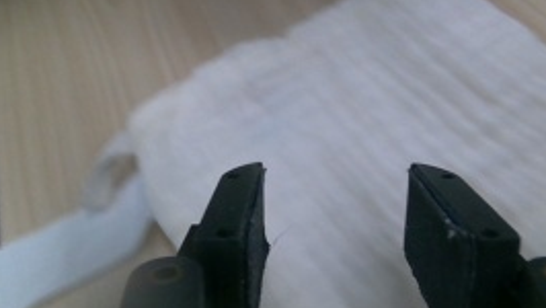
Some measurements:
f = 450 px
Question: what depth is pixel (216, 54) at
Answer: That's 19.7 centimeters.

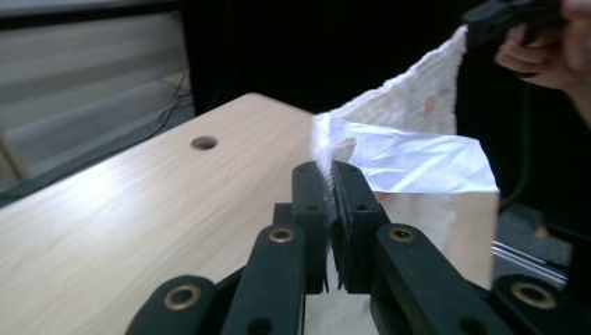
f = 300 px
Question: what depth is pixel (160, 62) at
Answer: That's 163.6 centimeters.

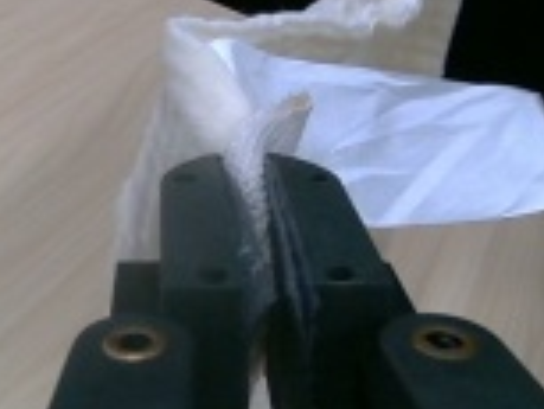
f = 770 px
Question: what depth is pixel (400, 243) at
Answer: That's 47.3 centimeters.

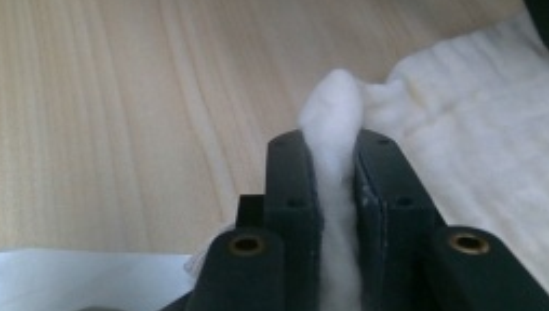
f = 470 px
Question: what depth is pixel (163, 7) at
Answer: That's 15.3 centimeters.

